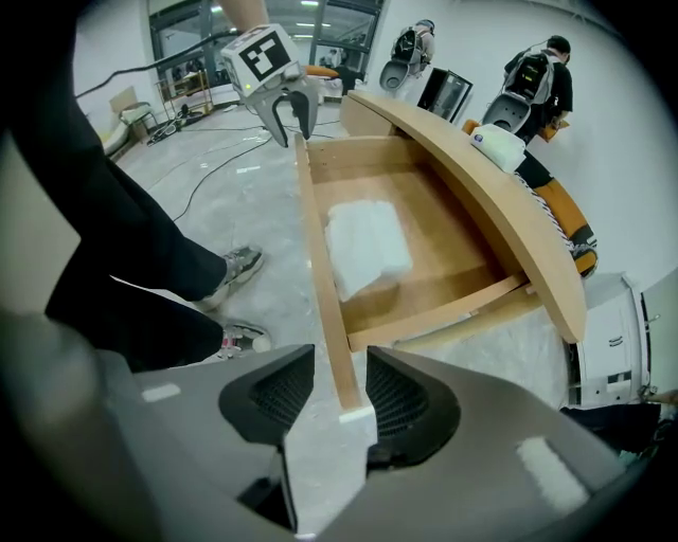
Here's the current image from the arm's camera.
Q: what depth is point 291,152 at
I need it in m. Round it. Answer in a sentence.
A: The range from the camera to point 291,152 is 0.88 meters.
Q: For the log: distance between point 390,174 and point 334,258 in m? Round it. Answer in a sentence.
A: Point 334,258 lies at a distance from point 390,174 of about 0.27 meters.
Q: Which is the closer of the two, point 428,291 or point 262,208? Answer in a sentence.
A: Between point 428,291 and point 262,208, the one that comes first in depth is point 428,291.
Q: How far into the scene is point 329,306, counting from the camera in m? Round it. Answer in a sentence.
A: The distance from the camera to point 329,306 is 0.12 meters.
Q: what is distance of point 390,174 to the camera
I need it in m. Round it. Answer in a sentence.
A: Measured from the camera, point 390,174 is 0.31 meters away.
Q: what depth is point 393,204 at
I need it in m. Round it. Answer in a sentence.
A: The camera sees point 393,204 at a depth of 0.27 meters.
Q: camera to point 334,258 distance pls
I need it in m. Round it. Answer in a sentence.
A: Point 334,258 has a depth from the camera of 0.15 meters.
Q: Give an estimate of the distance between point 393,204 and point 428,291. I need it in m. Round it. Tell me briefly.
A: Straight-line distance, point 393,204 to point 428,291: 0.16 meters.
